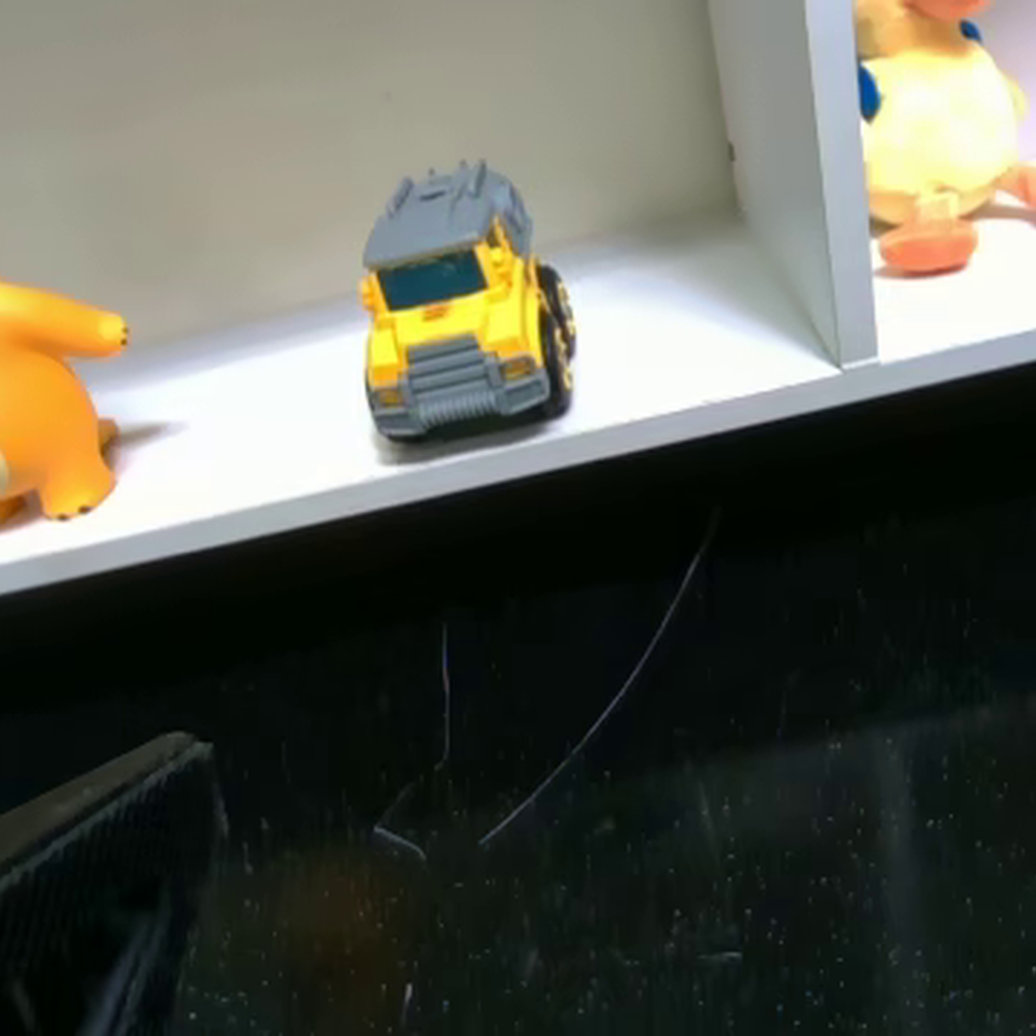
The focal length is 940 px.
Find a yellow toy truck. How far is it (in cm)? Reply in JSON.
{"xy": [470, 346], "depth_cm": 28.1}
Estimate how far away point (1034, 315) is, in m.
0.293
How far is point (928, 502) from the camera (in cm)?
38.7
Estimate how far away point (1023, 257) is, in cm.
32.7
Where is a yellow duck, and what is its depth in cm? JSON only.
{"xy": [945, 162], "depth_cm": 33.7}
